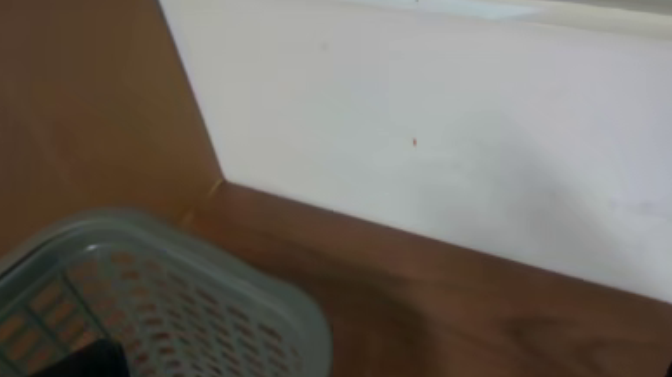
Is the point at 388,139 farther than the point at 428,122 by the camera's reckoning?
Yes

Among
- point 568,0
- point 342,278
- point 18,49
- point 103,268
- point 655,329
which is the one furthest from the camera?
point 342,278

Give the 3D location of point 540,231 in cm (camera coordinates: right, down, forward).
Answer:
(26.4, 5.6, 70.2)

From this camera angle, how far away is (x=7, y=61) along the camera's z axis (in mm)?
601

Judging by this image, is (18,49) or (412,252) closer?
(18,49)

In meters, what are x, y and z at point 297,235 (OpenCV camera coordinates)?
(-0.054, 0.070, 0.858)

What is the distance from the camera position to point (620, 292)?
70.0 cm

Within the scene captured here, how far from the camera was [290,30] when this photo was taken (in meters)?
0.674

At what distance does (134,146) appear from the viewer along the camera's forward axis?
77.9cm

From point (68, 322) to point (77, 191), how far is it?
22.3 cm

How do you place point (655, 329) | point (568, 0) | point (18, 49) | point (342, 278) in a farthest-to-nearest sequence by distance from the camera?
point (342, 278)
point (655, 329)
point (18, 49)
point (568, 0)

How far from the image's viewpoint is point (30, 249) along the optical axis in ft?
1.633

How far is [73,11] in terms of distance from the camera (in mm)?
647

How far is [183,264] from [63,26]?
1.097 ft

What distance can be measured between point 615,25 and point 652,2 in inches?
1.44

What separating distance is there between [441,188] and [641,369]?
320mm

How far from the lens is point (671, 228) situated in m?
0.600

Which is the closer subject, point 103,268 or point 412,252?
point 103,268

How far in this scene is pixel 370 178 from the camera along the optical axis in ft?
2.587

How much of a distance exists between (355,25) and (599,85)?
10.54 inches

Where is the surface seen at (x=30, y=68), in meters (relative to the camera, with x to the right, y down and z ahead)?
(-0.319, -0.127, 0.623)

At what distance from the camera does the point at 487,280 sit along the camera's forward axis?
0.746 m

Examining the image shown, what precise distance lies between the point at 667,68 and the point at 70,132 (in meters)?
0.646
